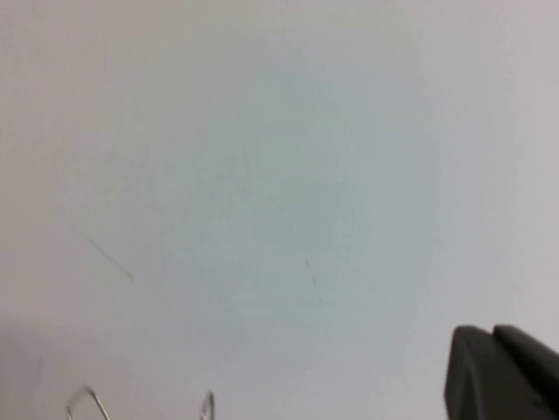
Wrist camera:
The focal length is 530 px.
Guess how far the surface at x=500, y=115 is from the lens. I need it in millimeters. 483 millimeters.
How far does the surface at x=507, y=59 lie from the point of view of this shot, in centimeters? 47.5 centimeters.
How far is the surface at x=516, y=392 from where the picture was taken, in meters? 0.086 meters.
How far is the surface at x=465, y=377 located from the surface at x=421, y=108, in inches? 15.9 inches.
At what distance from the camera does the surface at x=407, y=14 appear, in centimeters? 46.3 centimeters.
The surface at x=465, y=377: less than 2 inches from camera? No.
